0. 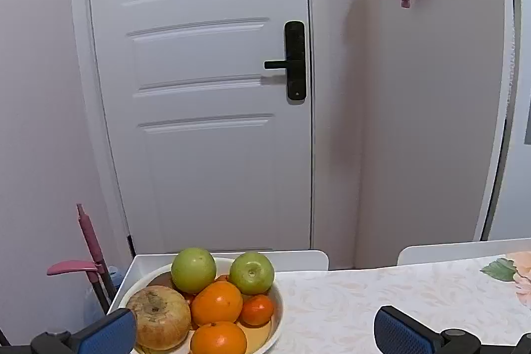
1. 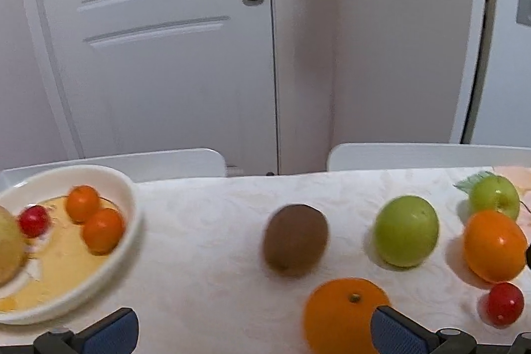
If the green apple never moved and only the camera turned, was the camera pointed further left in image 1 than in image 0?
yes
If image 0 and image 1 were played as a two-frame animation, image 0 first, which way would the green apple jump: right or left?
right
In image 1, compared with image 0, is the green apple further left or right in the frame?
right
